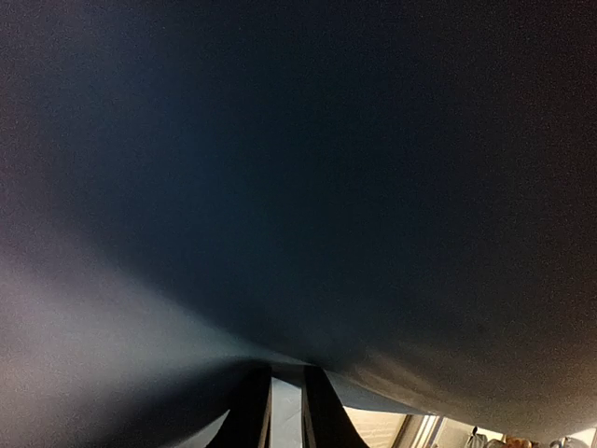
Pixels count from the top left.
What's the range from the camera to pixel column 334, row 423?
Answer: That's 6 cm.
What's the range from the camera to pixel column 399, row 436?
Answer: That's 20 cm.
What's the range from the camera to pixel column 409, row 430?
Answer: That's 20 cm.
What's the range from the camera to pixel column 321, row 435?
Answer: That's 6 cm.
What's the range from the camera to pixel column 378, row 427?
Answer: That's 17 cm.
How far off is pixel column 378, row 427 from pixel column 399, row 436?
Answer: Just about 6 cm.
